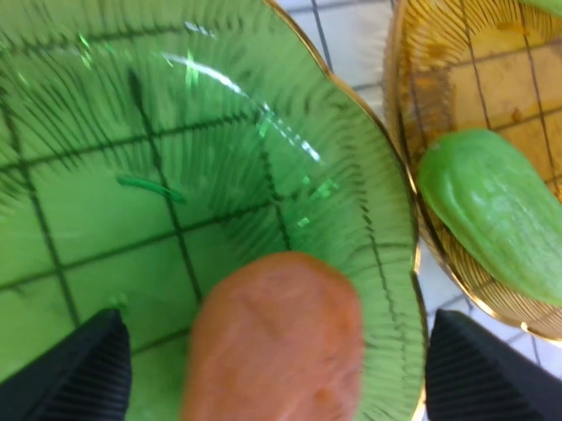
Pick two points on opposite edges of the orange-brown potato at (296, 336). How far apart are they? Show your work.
Real size ~ 6.1 cm
Endpoints: (191, 336), (362, 336)
Size in pixels = 362 - 191 = 171 px
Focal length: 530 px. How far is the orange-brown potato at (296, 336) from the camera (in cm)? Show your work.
Distance from the camera = focal length * real size / size in pixels = 530 * 6.1 / 171 = 18.9 cm
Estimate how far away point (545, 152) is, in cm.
32.8
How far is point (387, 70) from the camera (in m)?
0.267
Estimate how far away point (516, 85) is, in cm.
31.7
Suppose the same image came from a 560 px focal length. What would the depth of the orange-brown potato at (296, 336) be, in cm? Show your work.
Distance from the camera = focal length * real size / size in pixels = 560 * 6.1 / 171 = 20.0 cm
